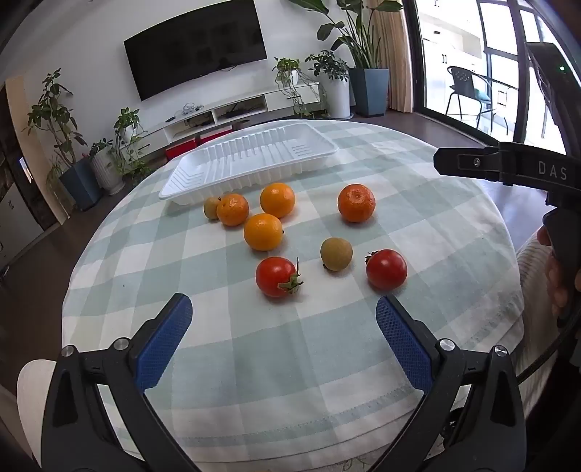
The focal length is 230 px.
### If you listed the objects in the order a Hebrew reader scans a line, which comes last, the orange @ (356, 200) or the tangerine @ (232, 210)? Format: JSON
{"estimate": "the tangerine"}

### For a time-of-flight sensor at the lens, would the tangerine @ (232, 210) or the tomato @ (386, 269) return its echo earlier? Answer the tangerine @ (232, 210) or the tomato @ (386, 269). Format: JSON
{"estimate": "the tomato"}

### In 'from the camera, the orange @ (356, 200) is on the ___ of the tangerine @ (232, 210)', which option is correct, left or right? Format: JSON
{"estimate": "right"}

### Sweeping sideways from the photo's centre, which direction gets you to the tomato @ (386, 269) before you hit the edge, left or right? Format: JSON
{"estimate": "right"}

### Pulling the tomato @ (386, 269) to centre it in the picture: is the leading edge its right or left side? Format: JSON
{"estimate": "left"}

